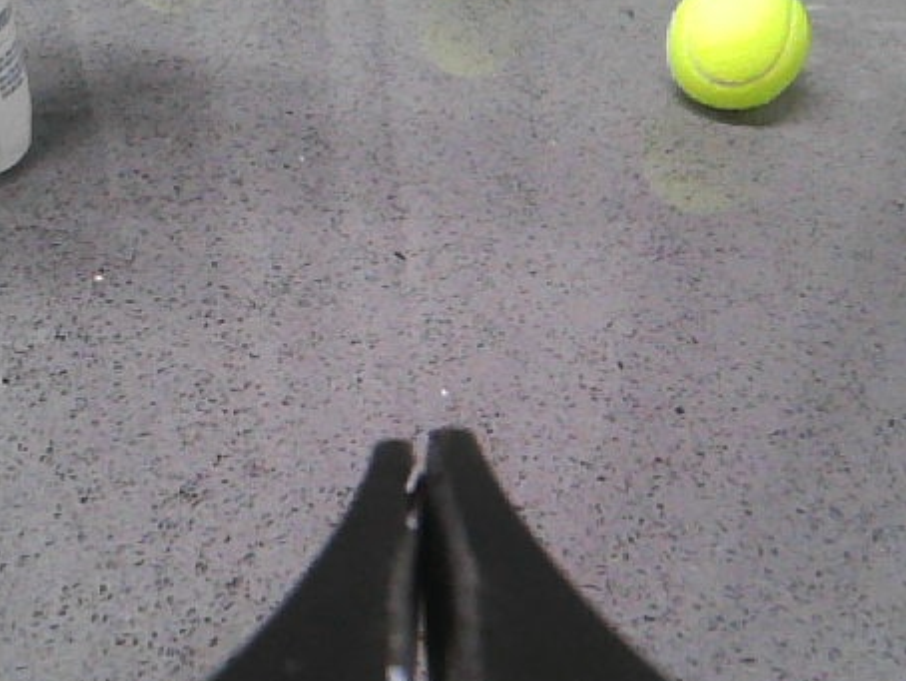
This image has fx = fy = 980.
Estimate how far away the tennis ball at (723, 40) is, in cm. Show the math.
Real size ≈ 6.6 cm
Edges: (667, 40), (809, 40)
Size in the image = 809 − 667 = 142 px
Distance from the camera = focal length × real size ÷ size in the image = 980 × 6.6 ÷ 142 = 45.5 cm
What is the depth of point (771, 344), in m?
0.372
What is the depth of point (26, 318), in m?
0.363
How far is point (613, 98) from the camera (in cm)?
50.6
